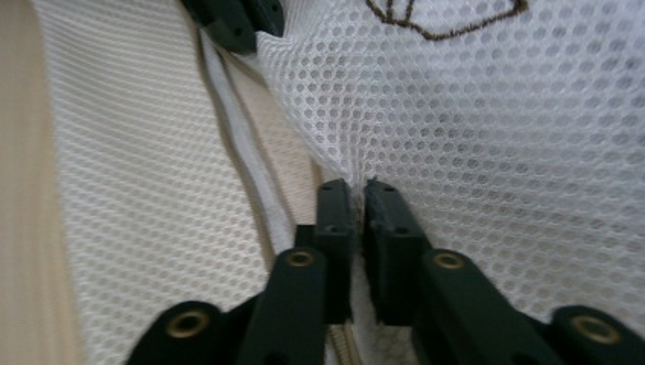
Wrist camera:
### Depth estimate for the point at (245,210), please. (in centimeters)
Somewhere near 10.3 cm.

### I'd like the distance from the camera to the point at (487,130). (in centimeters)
Around 8.6 cm.

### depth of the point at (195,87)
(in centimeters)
I'd estimate 14.5 cm.

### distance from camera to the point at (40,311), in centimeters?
Roughly 11.9 cm.

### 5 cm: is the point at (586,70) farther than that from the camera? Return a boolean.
True

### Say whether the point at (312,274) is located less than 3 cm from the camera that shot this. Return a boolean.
False

